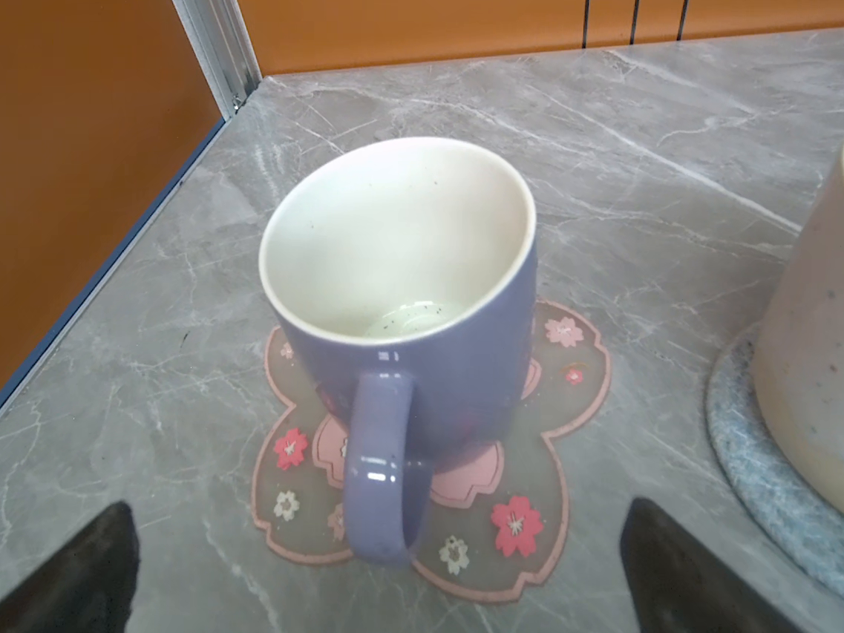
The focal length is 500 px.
Does the pink flower coaster @ <499, 514> lie left or right of the jaws?
A. left B. right
B
Estimate how far from the lens the pink flower coaster @ <499, 514> is.
A. 10.5 in B. 6.8 in
B
